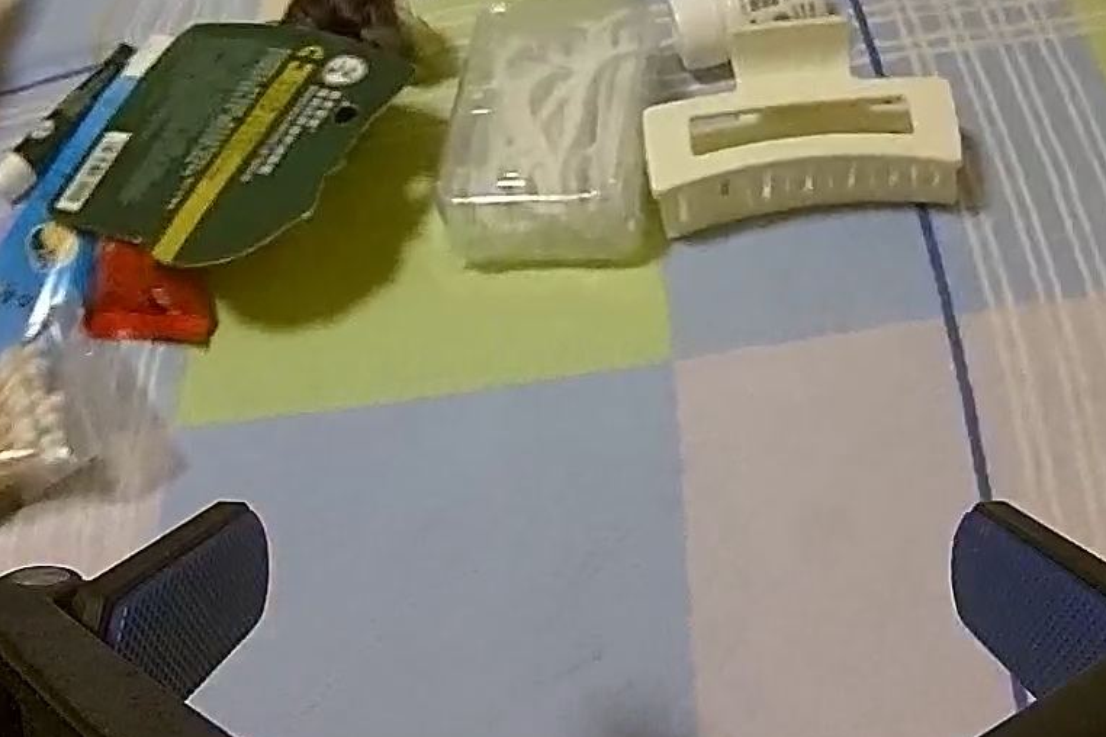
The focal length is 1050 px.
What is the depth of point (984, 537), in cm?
11.1
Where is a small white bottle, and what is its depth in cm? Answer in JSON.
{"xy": [740, 3], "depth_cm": 31.1}
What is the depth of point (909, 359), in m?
0.263
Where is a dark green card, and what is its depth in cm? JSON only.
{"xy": [238, 134], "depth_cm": 30.3}
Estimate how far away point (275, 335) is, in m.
0.297
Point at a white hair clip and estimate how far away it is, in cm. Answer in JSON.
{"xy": [799, 148], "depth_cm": 27.7}
